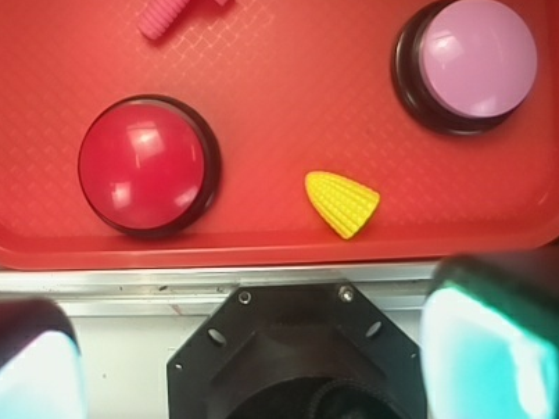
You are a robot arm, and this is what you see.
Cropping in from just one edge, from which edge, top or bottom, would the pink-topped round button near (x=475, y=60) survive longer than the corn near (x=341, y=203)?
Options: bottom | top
bottom
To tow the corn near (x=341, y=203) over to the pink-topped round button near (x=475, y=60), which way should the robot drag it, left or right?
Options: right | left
right
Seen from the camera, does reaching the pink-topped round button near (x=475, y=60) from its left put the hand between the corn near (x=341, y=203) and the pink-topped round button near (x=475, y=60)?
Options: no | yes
yes
